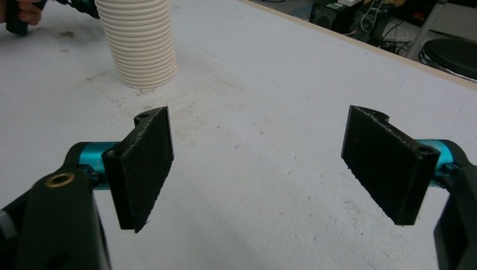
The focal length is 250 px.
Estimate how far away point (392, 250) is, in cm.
17.1
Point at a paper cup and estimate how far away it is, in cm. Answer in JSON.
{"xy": [134, 19], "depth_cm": 23.6}
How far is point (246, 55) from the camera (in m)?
0.36
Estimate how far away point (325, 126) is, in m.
0.26
